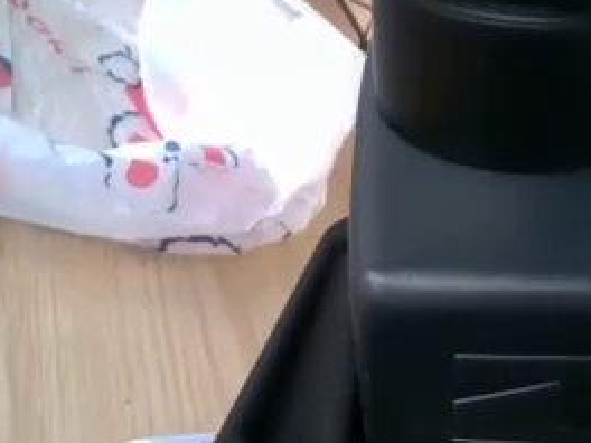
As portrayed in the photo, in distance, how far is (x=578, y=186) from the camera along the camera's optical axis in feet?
0.235

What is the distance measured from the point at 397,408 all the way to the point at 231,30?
0.331 m

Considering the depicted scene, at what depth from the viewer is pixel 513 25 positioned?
0.208ft

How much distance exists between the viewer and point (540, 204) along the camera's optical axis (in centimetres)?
7.1

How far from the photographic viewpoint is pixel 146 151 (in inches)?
9.93

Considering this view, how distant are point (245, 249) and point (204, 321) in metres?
0.055

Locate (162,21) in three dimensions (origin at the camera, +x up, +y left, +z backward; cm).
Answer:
(10.2, 6.5, -39.8)

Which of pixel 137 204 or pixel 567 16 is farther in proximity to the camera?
pixel 137 204

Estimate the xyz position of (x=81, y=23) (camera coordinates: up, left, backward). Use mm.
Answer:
(91, 96, -367)

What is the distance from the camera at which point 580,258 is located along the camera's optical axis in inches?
2.64

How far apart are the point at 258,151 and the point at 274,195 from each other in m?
0.027

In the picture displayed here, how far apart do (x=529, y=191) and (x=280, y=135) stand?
0.897 ft

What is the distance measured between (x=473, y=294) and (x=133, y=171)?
0.634 ft

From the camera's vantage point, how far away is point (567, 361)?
7.0 centimetres

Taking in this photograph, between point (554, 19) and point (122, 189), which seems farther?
point (122, 189)

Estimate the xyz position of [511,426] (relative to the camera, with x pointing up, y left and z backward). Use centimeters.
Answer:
(-2.3, -2.4, -7.8)

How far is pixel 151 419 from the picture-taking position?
0.729 feet

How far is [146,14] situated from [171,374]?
0.747 ft

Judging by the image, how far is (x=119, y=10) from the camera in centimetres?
39.7

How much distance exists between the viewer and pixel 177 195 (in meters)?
0.266
